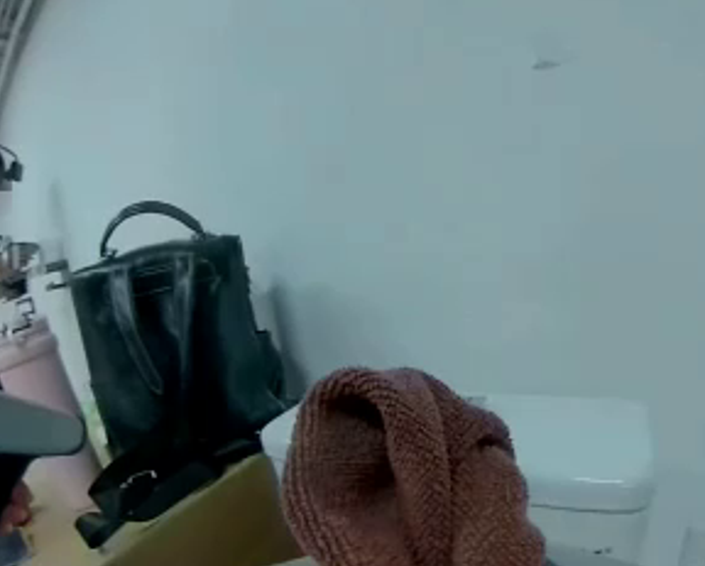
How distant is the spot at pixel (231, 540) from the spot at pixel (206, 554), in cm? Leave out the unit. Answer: 3.8
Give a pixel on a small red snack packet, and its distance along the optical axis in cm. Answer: small red snack packet not found
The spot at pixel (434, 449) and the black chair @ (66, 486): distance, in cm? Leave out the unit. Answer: not found
